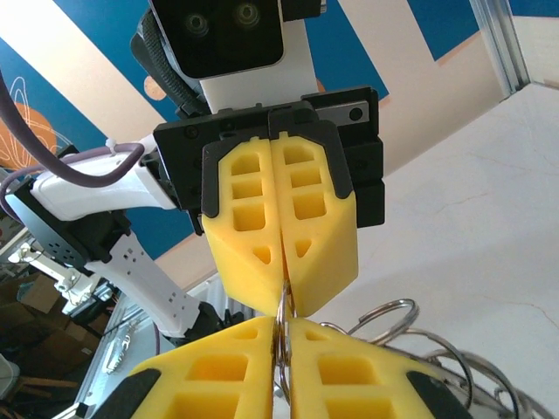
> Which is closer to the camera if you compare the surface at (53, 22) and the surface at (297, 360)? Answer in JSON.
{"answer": "surface at (297, 360)"}
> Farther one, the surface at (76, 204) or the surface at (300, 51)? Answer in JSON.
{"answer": "surface at (76, 204)"}
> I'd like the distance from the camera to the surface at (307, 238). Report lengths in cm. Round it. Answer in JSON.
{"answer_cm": 10}
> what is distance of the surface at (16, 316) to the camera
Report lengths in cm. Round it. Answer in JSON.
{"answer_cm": 257}
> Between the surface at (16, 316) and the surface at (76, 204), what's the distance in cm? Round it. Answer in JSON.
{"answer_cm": 293}
